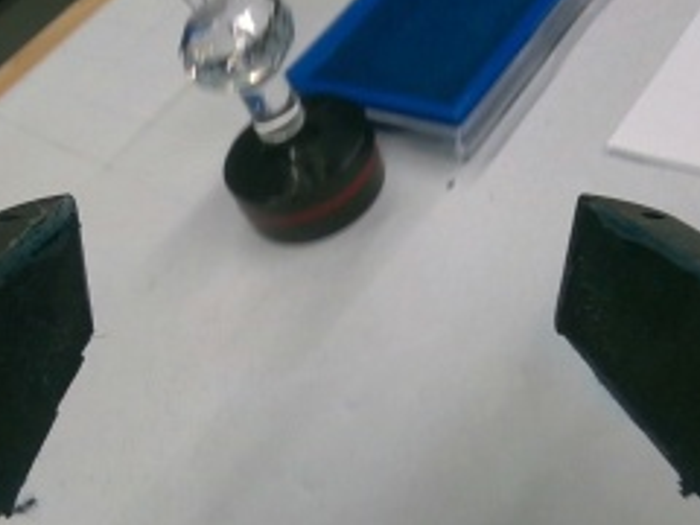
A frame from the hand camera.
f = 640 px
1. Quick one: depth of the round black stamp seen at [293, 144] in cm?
20.6cm
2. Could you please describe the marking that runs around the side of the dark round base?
A dark red band runs around its side.
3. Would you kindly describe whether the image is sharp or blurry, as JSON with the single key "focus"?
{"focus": "blurry"}
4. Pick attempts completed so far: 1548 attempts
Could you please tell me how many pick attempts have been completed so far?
So far, 1548 pick attempts have been completed.
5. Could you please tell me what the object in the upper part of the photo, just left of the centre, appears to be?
A round stamp with a clear handle
